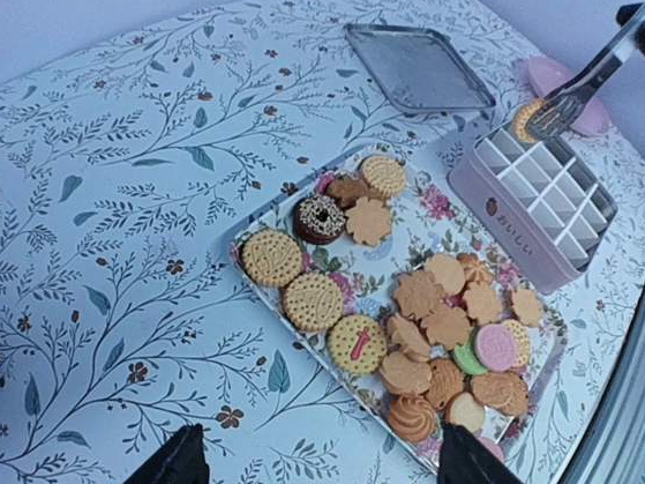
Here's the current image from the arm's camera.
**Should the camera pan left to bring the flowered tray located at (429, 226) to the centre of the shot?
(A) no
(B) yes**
(A)

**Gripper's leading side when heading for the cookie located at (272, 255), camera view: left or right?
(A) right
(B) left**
(B)

